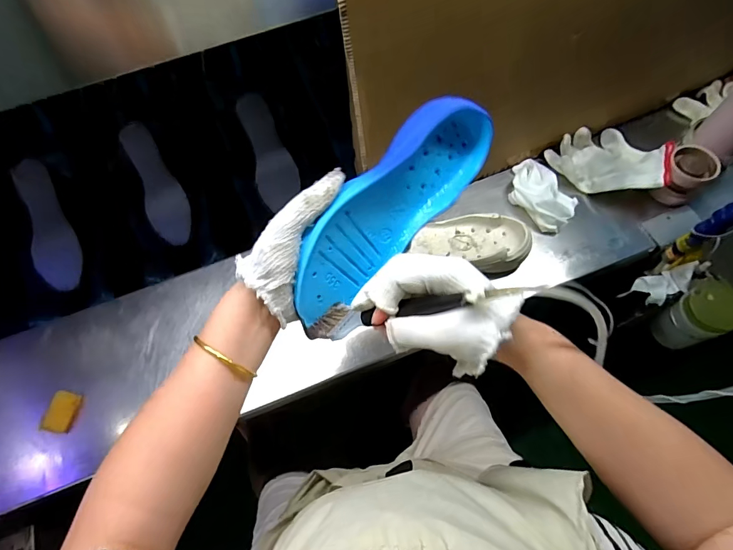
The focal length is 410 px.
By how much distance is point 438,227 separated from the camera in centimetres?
61.9

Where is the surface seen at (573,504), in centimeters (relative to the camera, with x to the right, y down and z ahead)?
(12.7, 14.1, 24.9)

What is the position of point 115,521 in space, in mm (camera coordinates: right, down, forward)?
(-157, 155, 254)

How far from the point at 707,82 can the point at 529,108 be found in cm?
41.4

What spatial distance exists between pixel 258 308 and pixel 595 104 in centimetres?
60.8

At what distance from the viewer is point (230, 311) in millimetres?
324

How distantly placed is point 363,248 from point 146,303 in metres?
0.418

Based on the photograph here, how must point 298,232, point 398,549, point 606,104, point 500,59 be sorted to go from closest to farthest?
point 398,549
point 298,232
point 500,59
point 606,104

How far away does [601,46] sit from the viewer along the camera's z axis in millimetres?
537

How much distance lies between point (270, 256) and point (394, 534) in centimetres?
20.6

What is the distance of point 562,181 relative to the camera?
2.157 ft

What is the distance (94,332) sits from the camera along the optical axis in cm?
60.6

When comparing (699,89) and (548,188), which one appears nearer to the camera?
(548,188)

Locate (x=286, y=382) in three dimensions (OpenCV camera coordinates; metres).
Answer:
(-0.205, 0.276, 1.042)

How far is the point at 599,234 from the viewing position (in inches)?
24.77

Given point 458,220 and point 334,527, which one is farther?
point 458,220

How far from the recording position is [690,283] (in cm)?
62.6

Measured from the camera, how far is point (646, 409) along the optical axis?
295 mm

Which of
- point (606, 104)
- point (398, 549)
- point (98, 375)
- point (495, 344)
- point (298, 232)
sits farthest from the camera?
point (606, 104)

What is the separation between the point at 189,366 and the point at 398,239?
207 millimetres

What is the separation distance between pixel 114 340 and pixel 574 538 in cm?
61.3

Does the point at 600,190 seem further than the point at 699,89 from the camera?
No

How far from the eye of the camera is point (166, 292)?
2.073 feet
